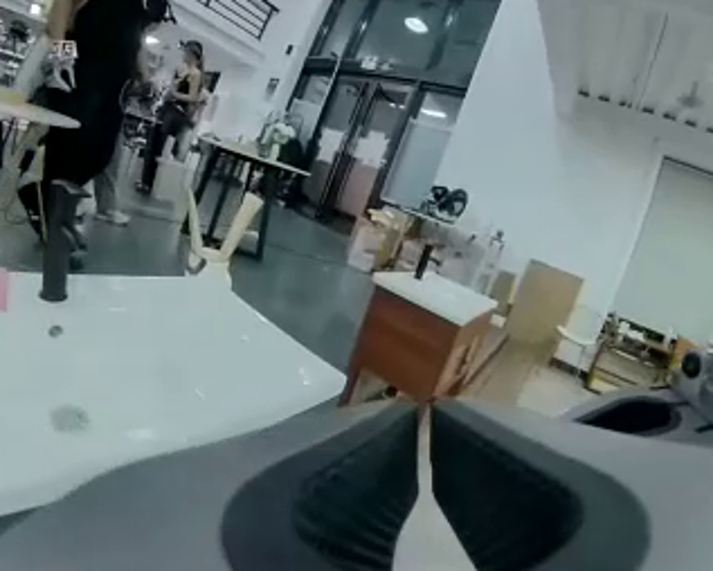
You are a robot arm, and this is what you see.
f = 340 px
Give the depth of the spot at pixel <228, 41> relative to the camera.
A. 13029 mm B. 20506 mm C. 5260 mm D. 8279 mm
C
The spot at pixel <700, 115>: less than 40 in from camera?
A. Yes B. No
B
